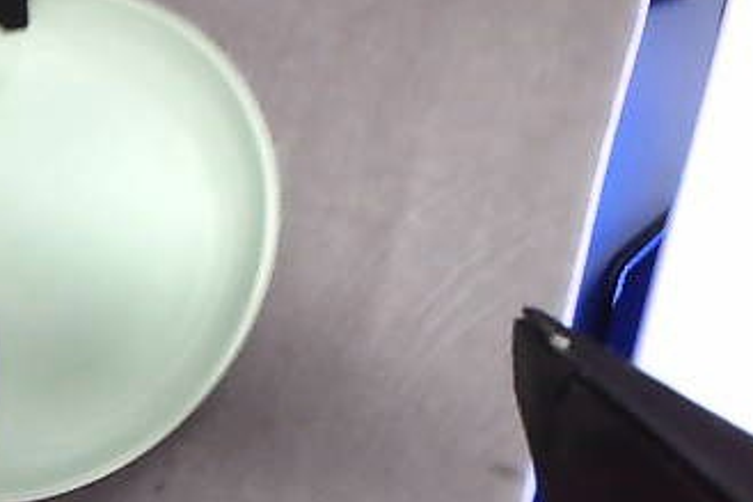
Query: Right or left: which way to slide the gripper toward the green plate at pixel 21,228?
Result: left
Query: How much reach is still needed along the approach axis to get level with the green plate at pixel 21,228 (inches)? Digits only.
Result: 10.1
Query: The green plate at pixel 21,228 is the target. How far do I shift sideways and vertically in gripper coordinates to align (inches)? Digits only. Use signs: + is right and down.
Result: [-3.6, 4.1]
